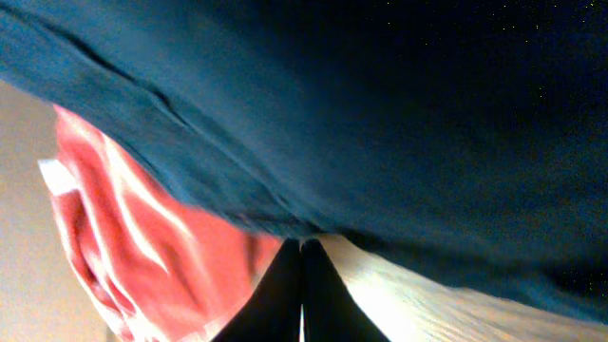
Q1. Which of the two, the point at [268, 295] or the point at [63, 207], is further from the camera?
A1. The point at [63, 207] is more distant.

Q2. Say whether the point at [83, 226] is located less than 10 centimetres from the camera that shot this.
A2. No

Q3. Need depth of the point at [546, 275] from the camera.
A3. 11.2 centimetres from the camera.

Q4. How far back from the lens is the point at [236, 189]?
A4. 16.8 centimetres, roughly.

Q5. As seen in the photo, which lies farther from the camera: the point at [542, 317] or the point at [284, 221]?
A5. My answer is the point at [284, 221].

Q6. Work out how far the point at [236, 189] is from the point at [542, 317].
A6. It's about 14.2 centimetres.

